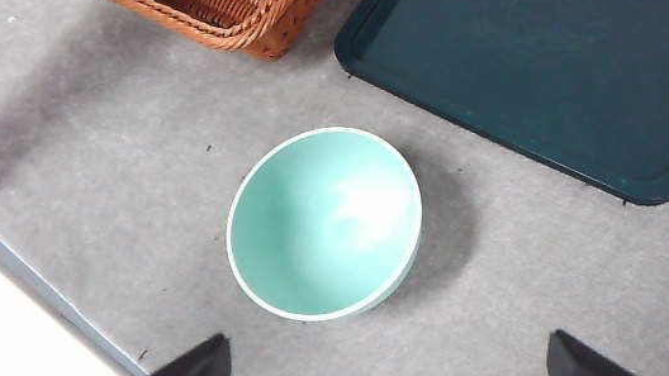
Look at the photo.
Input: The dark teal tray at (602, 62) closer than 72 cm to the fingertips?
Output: Yes
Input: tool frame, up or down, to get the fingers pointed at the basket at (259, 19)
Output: Up
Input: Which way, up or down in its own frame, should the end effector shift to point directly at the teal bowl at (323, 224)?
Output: Down
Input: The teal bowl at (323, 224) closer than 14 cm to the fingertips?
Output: No
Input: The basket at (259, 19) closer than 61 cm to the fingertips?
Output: Yes
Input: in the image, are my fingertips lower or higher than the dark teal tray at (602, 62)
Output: Lower
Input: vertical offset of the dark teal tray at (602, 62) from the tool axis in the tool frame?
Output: 2.8 cm up
